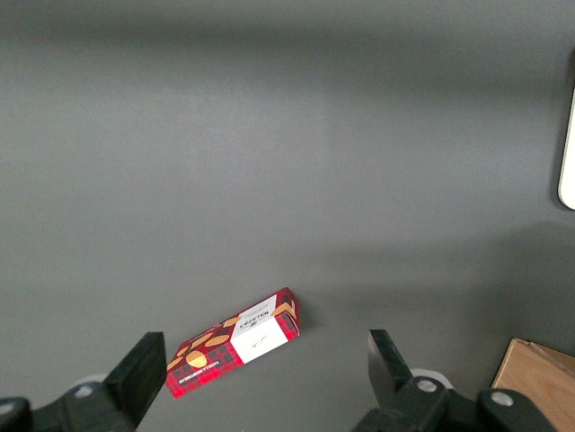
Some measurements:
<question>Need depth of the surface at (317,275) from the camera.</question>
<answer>57.2 centimetres</answer>
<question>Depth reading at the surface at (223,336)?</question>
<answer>51.3 centimetres</answer>
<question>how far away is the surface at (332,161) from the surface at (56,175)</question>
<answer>44.0 centimetres</answer>
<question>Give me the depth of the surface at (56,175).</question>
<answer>55.1 centimetres</answer>
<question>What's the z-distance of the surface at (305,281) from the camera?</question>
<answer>57.3 centimetres</answer>
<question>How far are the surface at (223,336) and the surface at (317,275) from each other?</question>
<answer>17.4 centimetres</answer>
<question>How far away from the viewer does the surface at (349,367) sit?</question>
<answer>59.6 centimetres</answer>
